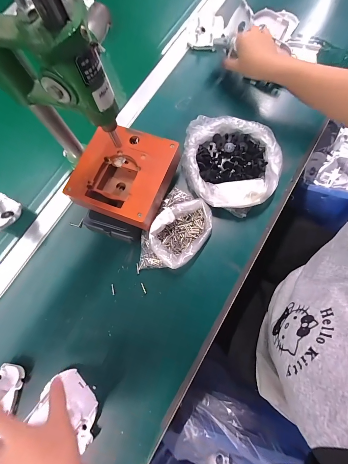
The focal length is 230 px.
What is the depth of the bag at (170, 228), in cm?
39.1
